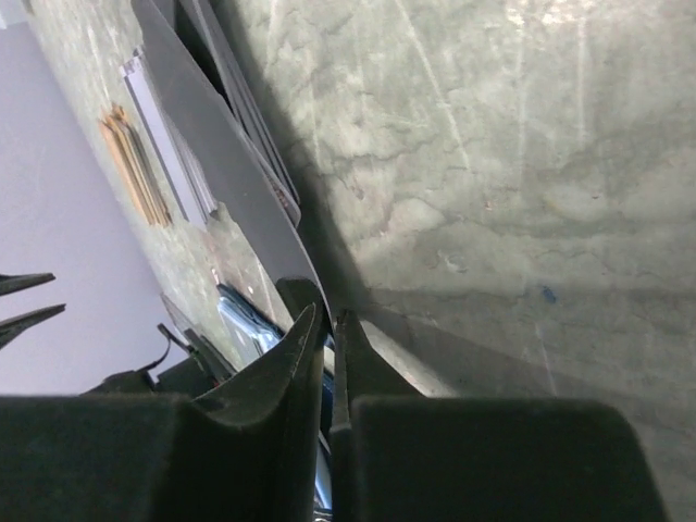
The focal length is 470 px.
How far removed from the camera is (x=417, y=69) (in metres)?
0.086

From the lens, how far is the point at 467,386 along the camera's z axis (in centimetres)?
12.2

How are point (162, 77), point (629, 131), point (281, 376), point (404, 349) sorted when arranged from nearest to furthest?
1. point (629, 131)
2. point (281, 376)
3. point (404, 349)
4. point (162, 77)

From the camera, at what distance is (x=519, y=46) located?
0.221 ft

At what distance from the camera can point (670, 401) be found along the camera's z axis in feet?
0.241

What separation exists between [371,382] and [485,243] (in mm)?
35

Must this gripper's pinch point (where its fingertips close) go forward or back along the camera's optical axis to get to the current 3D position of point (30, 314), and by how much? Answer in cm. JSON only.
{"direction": "forward", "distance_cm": 14.0}

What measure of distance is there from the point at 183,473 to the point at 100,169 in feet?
2.778

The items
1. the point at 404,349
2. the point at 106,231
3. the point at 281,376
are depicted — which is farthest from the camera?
the point at 106,231

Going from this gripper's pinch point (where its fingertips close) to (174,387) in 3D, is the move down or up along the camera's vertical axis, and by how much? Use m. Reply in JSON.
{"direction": "down", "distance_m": 0.133}

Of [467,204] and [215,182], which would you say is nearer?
[467,204]

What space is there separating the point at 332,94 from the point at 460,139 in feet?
0.132

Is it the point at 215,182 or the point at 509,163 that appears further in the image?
the point at 215,182

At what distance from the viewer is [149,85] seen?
0.219m

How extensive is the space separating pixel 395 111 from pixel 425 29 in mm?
19

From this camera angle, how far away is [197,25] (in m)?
0.142

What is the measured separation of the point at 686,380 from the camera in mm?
69

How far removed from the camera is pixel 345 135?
0.116m

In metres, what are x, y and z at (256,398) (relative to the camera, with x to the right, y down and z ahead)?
(-0.015, 0.022, 0.077)

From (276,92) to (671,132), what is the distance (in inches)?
4.07

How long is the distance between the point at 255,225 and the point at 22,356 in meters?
0.773

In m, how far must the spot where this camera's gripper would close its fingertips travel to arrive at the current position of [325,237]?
0.026

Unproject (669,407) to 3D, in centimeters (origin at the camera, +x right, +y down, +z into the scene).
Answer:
(5.1, 2.3, 7.4)

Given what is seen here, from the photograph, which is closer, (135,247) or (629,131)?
(629,131)

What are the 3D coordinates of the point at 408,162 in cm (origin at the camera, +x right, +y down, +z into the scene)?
(1.3, -2.1, 10.0)

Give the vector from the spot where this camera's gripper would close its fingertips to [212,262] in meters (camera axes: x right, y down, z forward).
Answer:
(-0.088, -0.017, 0.177)

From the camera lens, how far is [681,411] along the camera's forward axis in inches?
2.86
